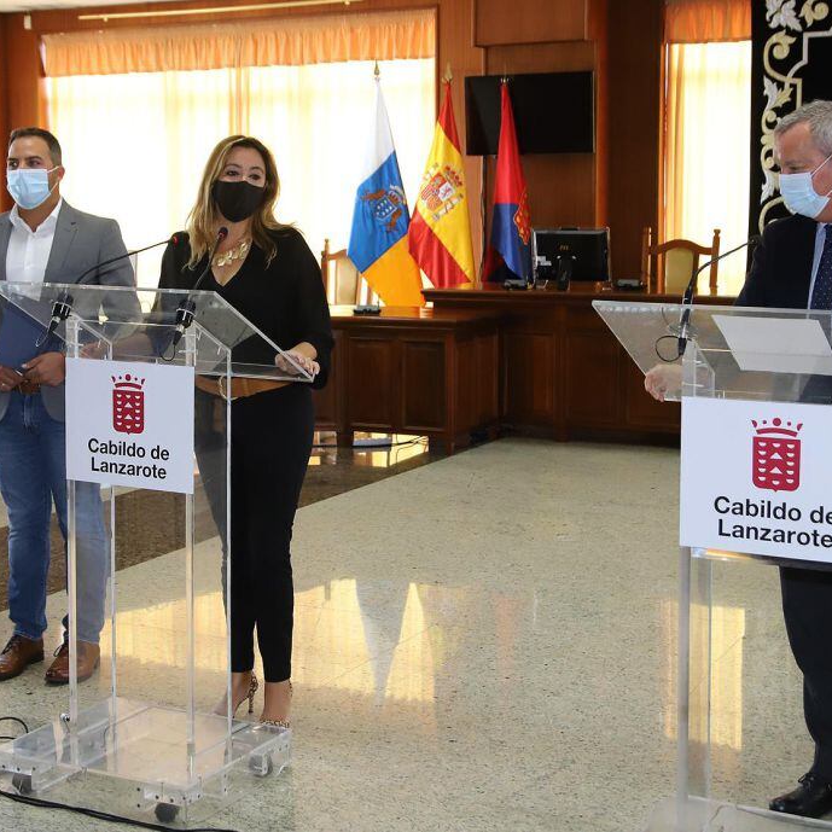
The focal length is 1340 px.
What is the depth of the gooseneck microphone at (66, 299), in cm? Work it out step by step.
Opposite edges: (36, 347), (163, 240)
Physical size parallel to the image plane ~ 35.7 cm
Size in the image = sqrt((163 - 36)**2 + (347 - 240)**2) = 166 px
Distance from the camera = focal length * physical size / size in the image = 1340 * 35.7 / 166 = 288.2 cm
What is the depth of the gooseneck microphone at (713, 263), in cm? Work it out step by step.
Opposite edges: (761, 234), (679, 355)
Physical size parallel to the image plane ~ 26.4 cm
Size in the image = sqrt((761 - 679)**2 + (355 - 234)**2) = 146 px
Distance from the camera = focal length * physical size / size in the image = 1340 * 26.4 / 146 = 242.3 cm
